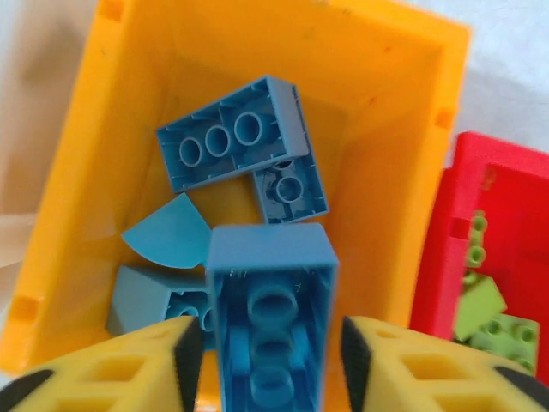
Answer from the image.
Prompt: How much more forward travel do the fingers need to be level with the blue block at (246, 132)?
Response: Moving straight along its axis, the tool tip reaches the level of the blue block at (246, 132) after 6.6 centimetres.

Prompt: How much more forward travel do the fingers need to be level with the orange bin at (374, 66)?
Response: Moving straight along its axis, the tool tip reaches the level of the orange bin at (374, 66) after 7.8 centimetres.

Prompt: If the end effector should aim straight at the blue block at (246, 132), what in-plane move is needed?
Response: To line the gripper up with the blue block at (246, 132), it should move 1.0 centimetres to the left and 4.0 centimetres up.

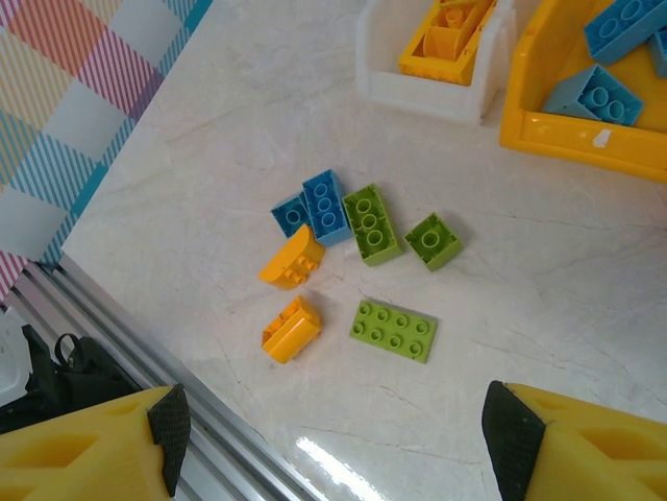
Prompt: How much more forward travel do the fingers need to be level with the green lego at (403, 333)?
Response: Moving straight along its axis, the tool tip reaches the level of the green lego at (403, 333) after 18.3 centimetres.

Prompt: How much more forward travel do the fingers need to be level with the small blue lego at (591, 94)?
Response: Moving straight along its axis, the tool tip reaches the level of the small blue lego at (591, 94) after 23.0 centimetres.

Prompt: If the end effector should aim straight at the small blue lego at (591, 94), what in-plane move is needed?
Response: To line the gripper up with the small blue lego at (591, 94), it should move 17.8 centimetres to the right and 4.6 centimetres up.

